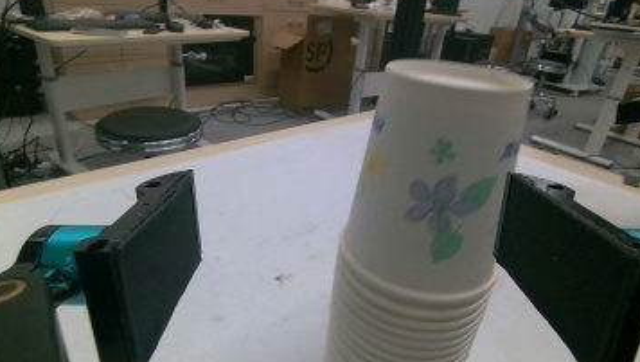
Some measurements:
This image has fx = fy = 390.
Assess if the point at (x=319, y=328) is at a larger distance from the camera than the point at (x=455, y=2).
no

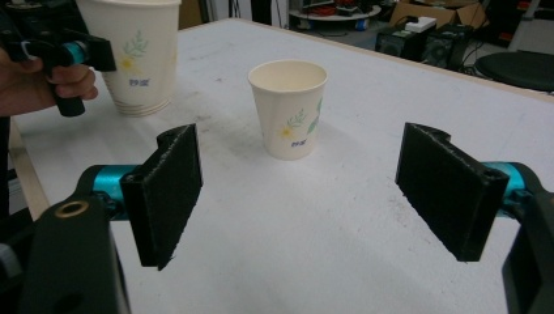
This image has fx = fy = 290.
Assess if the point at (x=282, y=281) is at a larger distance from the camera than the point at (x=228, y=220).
no

